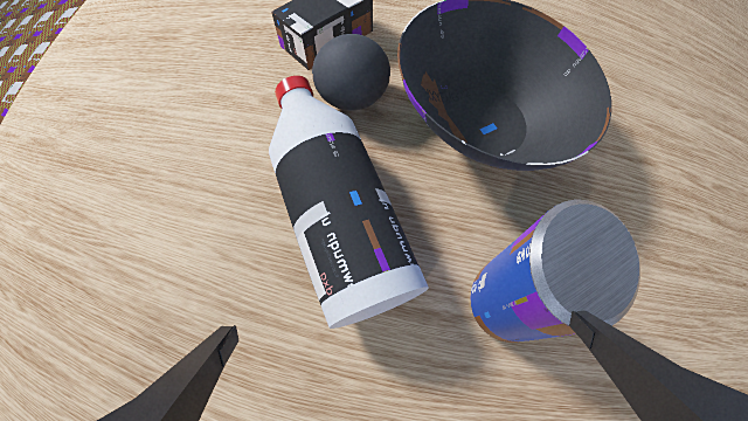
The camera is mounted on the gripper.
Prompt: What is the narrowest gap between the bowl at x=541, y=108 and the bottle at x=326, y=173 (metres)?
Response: 0.045

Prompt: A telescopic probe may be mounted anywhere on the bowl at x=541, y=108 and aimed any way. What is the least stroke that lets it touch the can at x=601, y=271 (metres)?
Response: 0.040

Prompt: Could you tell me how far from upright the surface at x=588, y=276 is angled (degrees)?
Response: 90

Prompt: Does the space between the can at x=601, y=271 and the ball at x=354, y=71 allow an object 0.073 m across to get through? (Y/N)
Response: Y.

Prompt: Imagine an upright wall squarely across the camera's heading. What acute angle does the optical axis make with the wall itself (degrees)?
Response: 21

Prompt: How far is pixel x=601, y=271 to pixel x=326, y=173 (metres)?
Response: 0.166

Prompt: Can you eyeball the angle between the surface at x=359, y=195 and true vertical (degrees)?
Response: 68

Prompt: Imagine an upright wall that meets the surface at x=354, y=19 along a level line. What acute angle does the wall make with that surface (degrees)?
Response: 0

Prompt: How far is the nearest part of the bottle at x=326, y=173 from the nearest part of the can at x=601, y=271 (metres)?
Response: 0.036

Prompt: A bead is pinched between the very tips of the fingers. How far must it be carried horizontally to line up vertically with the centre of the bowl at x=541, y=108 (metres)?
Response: 0.210

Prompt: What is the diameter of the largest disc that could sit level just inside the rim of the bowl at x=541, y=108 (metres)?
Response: 0.170

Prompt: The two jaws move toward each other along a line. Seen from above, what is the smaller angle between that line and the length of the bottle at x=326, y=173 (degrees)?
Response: 69

